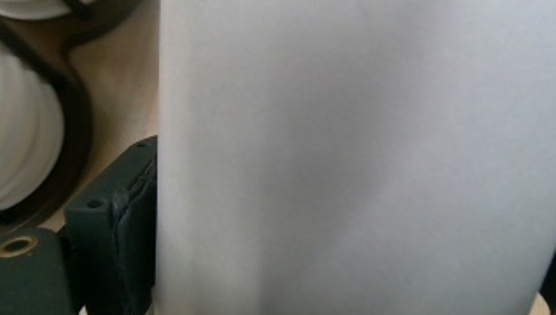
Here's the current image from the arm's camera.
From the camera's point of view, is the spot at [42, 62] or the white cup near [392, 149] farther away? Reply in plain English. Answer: The spot at [42, 62] is farther.
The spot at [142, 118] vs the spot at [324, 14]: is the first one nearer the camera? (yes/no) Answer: no
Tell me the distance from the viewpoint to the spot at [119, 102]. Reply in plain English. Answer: 0.194 m, roughly.
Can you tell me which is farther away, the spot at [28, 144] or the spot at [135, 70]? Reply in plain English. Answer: It's the spot at [135, 70].
